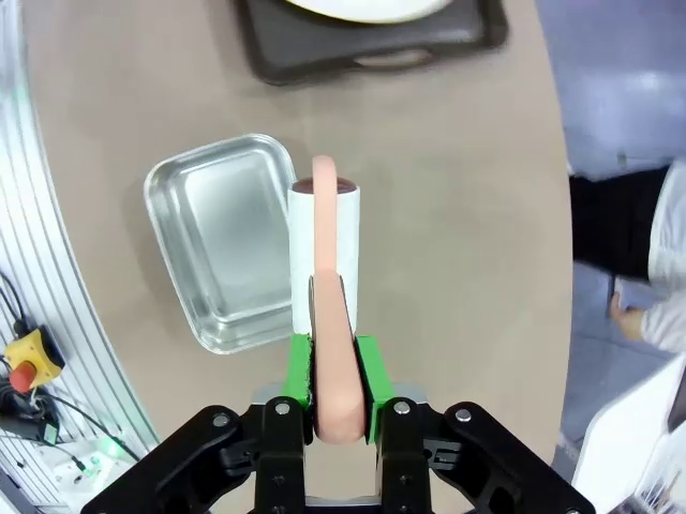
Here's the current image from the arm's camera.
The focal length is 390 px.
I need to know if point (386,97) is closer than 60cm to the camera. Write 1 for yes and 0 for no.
1
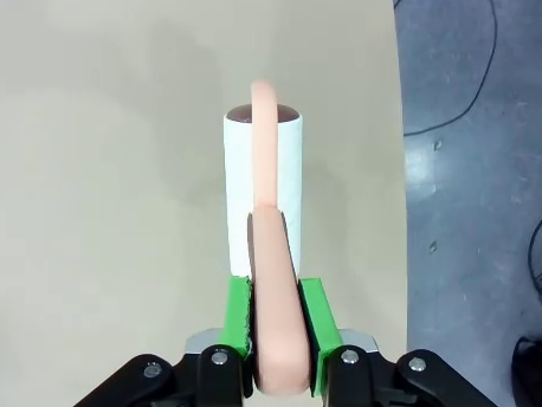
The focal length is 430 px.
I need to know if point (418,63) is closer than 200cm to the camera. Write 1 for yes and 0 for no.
1
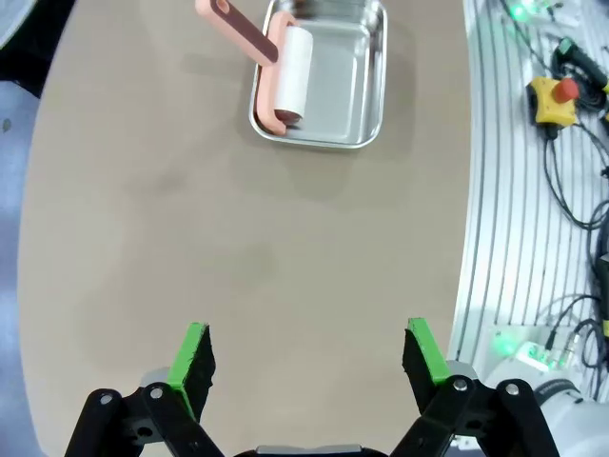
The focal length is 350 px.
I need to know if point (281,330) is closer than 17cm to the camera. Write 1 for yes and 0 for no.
0
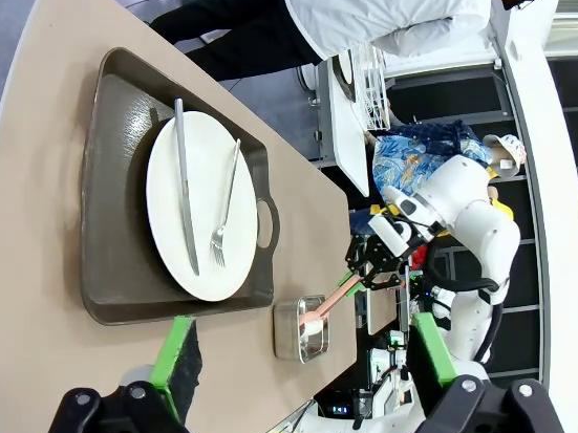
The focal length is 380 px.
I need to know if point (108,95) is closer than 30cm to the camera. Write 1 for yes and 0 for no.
0
